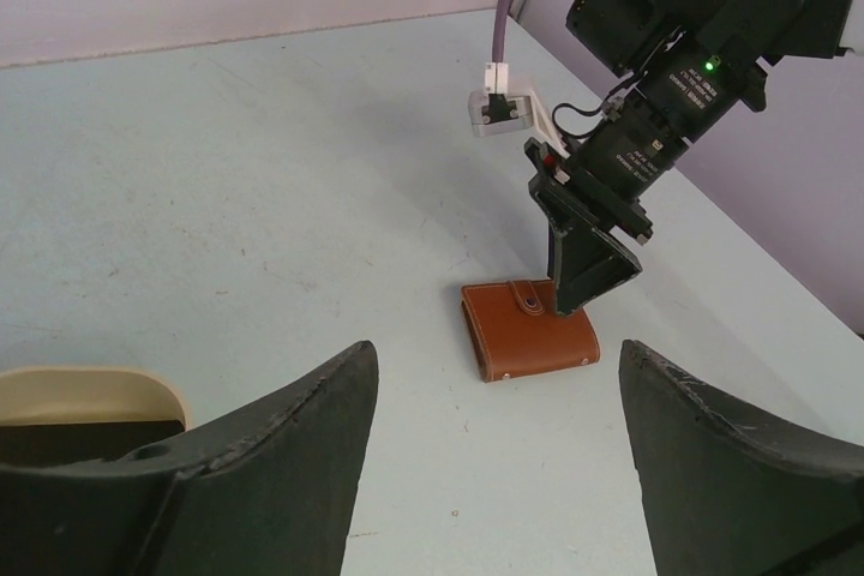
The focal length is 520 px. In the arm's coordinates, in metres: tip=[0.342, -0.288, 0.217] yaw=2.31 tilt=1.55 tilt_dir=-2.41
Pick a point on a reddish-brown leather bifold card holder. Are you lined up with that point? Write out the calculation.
Reddish-brown leather bifold card holder: pixel (531, 342)
Spot straight below the gripper: (369, 524)
Offset right in the picture ≈ 0.099 m
Offset up in the picture ≈ 0.136 m
Picture right, in the arm's axes = (cos(yaw), sin(yaw)) = (cos(2.31), sin(2.31)) = (-0.674, 0.739)
Picture up, in the arm's axes = (-sin(yaw), cos(yaw)) = (-0.739, -0.674)
Move = offset right × picture right + offset up × picture up = 0.099 × (-0.674, 0.739) + 0.136 × (-0.739, -0.674) = (-0.167, -0.019) m
New position = tip + move = (0.342, -0.288) + (-0.167, -0.019) = (0.175, -0.307) m
Distance to move = √((-0.167)² + (-0.019)²) = 0.168 m
Lined up (within 0.02 m)? 0.168 ≥ 0.02, so no
